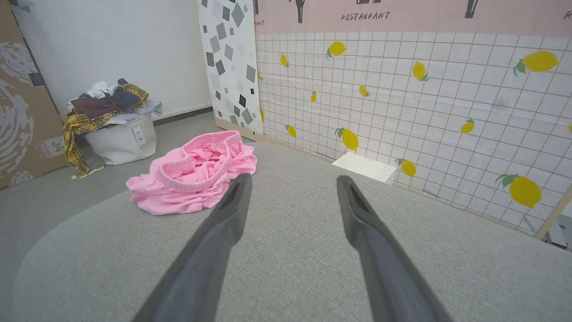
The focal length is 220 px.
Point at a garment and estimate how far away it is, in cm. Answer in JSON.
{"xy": [183, 187], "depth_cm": 33.9}
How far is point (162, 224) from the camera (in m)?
0.33
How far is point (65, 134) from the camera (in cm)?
109.1
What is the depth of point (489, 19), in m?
0.56
